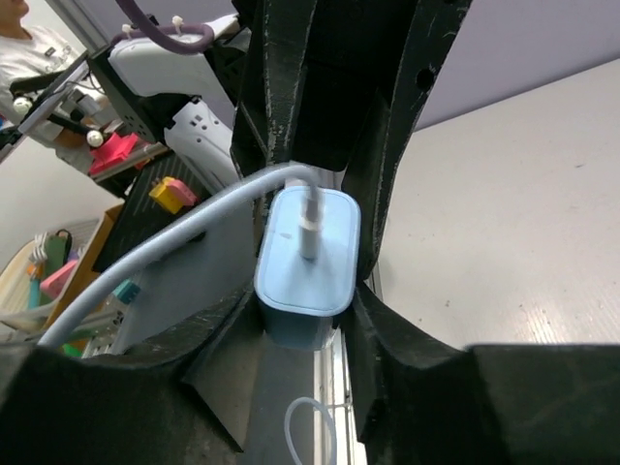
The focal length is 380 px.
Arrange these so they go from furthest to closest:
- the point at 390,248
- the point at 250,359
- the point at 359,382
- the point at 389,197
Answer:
1. the point at 390,248
2. the point at 389,197
3. the point at 250,359
4. the point at 359,382

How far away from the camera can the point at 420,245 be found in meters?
0.568

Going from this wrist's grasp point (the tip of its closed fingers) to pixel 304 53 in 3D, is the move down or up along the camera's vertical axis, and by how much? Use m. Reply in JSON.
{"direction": "up", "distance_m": 0.084}

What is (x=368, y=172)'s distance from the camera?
14.9 cm

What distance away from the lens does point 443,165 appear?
65.9 centimetres

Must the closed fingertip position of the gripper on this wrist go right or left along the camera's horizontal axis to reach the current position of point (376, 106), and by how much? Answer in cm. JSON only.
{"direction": "right", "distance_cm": 3.1}

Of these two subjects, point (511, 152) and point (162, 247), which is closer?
point (162, 247)

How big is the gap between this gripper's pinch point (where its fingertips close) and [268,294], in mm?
44

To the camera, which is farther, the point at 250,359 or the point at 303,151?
the point at 303,151

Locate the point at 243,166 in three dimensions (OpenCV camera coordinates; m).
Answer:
(-0.035, -0.031, 0.181)

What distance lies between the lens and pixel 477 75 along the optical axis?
67.7 cm

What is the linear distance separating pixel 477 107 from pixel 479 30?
142 millimetres

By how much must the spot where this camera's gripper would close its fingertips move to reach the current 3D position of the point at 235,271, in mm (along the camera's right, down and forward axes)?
(-145, 57, 553)

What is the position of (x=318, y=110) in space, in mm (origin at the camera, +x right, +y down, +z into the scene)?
(0, -57, 180)

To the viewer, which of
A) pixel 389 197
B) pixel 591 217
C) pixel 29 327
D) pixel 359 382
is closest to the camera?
pixel 359 382

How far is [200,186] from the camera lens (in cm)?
90.2

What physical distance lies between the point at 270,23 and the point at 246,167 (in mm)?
64

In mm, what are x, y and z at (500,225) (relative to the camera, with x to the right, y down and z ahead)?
(256, -8, 532)

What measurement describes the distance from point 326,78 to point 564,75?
0.702 m

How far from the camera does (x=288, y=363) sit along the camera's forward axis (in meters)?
0.530

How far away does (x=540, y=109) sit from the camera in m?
0.645

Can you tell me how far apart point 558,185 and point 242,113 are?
0.514 metres

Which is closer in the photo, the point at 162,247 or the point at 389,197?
the point at 162,247

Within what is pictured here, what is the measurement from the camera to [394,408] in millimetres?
54

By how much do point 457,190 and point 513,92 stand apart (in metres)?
0.255

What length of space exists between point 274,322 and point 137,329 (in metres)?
0.704

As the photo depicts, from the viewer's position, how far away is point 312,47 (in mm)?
162
